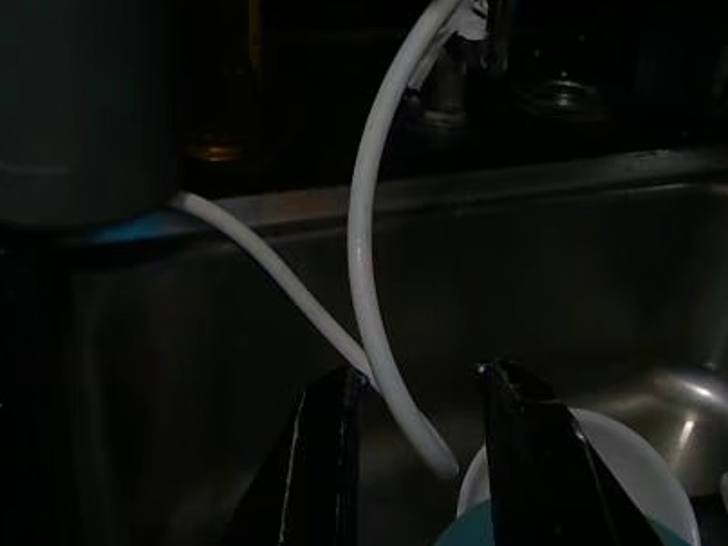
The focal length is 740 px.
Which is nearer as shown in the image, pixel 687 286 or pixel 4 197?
pixel 4 197

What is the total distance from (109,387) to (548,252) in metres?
0.297

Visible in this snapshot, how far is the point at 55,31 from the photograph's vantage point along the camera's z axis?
29.8cm

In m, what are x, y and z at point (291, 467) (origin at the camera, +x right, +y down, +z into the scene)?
(-0.008, 0.022, 0.081)

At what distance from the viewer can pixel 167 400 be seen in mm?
389

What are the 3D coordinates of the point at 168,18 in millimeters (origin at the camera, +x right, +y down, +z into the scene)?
(-88, -115, 335)

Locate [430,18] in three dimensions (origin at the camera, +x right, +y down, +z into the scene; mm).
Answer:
(30, -114, 334)

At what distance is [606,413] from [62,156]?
16.41 inches

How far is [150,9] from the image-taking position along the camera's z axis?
32.2 cm

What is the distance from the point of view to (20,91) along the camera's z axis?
1.009ft

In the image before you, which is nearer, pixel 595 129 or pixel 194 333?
pixel 194 333

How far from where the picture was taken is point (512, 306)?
0.495m

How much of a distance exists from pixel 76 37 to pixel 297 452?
271 millimetres

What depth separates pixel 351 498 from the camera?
0.082m

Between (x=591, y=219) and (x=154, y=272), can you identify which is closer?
(x=154, y=272)

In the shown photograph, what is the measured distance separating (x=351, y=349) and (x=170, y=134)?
152mm

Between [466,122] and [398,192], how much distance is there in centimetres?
9.0

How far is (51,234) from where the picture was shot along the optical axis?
36.2 centimetres

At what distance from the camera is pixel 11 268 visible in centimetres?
31.7

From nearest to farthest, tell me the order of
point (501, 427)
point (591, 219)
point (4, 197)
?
point (501, 427), point (4, 197), point (591, 219)

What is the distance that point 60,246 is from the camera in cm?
36.6

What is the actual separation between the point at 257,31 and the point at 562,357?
0.310 m

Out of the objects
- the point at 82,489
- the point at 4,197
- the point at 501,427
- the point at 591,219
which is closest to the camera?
the point at 501,427
